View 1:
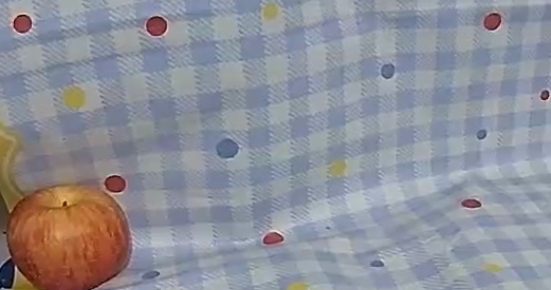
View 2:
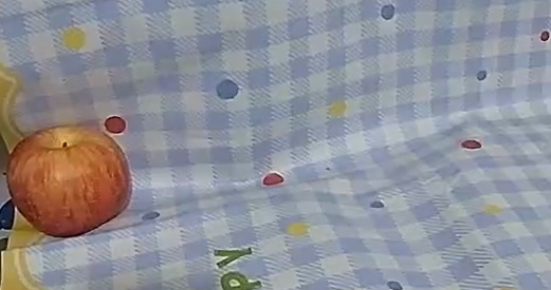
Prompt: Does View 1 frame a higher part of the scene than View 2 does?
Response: yes

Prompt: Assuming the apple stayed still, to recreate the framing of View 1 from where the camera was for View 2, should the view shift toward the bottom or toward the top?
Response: toward the top

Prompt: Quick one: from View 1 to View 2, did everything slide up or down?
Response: up

